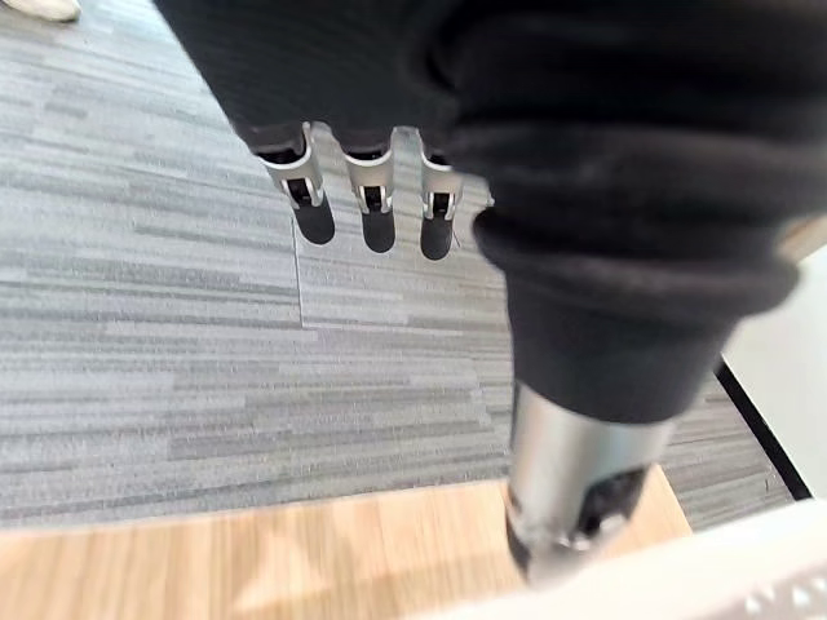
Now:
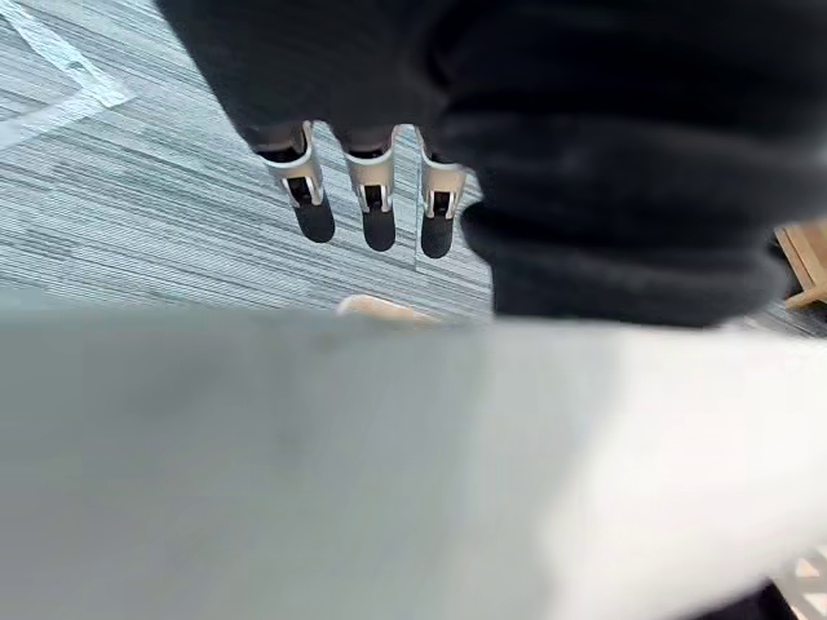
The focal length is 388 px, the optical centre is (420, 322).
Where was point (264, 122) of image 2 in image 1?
on the gripper
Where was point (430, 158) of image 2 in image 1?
on the gripper
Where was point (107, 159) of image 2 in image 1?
out of view
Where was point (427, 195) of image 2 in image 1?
on the gripper
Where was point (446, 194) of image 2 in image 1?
on the gripper
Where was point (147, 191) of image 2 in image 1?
out of view
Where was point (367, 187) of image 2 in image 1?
on the gripper
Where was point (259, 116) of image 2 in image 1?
on the gripper
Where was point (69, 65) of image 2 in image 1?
out of view
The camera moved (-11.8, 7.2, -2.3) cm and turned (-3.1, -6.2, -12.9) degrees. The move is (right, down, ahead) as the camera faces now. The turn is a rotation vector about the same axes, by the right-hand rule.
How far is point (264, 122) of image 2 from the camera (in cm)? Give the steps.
In image 1: it moves with the camera, so can't triangulate
Depth ≈ 7.0 cm
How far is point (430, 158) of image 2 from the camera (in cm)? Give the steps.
In image 1: it moves with the camera, so can't triangulate
Depth ≈ 11.5 cm
